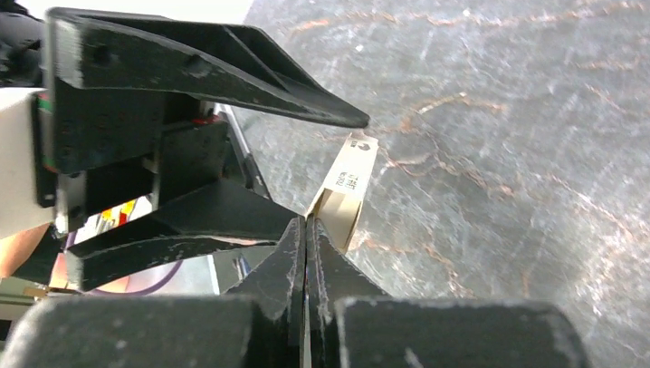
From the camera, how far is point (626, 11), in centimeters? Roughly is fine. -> 17
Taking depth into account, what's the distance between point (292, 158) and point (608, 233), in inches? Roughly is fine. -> 10
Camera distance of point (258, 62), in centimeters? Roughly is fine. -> 18
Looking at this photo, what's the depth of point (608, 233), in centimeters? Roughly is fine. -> 15
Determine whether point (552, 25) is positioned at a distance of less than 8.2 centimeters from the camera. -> No
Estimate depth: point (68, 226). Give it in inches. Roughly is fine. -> 7
